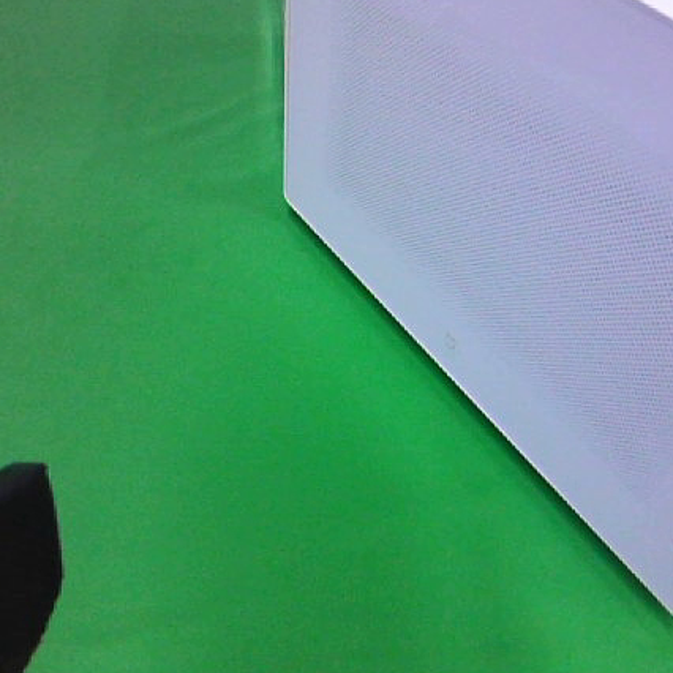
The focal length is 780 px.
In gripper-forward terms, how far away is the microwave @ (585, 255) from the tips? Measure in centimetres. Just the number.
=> 18.1
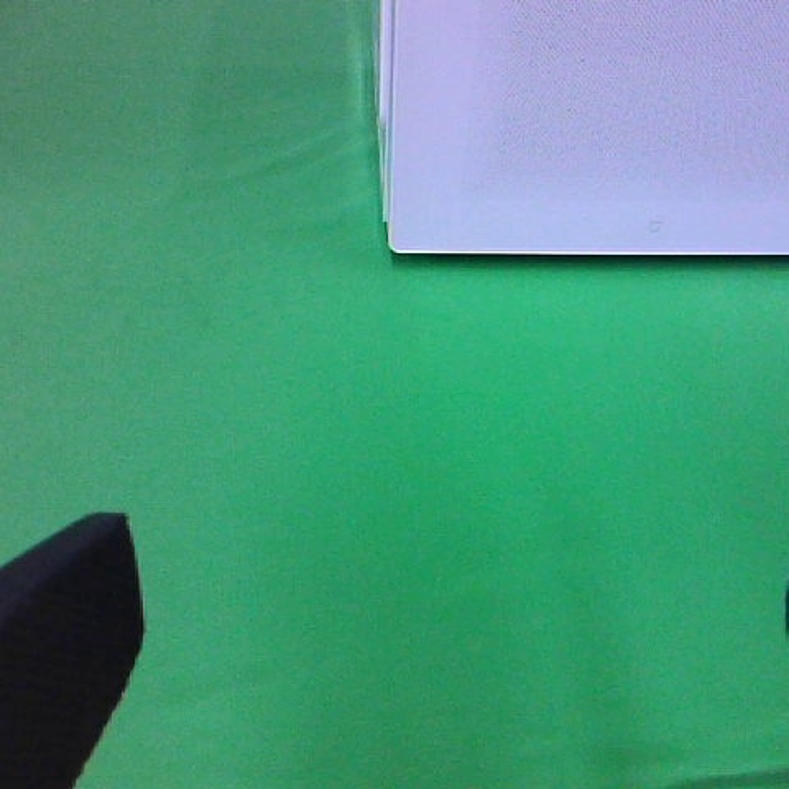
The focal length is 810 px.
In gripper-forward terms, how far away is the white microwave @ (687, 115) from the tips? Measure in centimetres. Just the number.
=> 35.6
